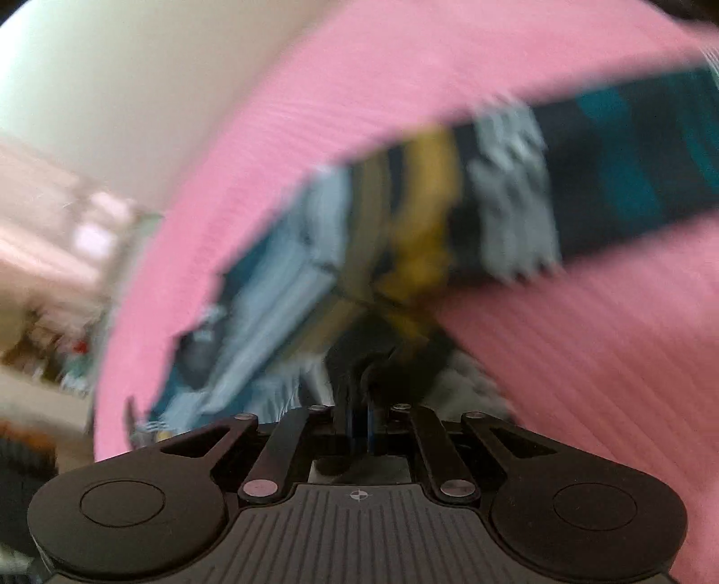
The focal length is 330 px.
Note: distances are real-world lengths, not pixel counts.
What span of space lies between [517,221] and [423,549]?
0.447 feet

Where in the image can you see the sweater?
(404,233)

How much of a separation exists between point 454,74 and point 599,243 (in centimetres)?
16.5

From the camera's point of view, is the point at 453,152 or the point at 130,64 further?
the point at 130,64

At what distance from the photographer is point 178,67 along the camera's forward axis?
737 millimetres

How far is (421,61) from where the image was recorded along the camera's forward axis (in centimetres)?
22.2

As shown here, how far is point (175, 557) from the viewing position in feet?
0.114

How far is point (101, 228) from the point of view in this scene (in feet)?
4.483

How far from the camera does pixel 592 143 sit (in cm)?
11.7

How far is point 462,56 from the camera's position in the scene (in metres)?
0.192

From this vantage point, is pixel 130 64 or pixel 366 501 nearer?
pixel 366 501

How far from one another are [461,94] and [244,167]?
0.308 meters

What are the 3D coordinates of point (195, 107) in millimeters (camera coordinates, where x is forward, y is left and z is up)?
(853, 545, 661)

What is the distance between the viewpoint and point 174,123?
2.801ft

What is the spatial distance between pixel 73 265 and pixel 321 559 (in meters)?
2.119

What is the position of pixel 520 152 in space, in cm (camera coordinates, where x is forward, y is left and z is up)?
(14.2, -7.9, 7.9)

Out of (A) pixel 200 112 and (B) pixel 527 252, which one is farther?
(A) pixel 200 112

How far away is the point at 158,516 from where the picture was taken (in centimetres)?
4.3
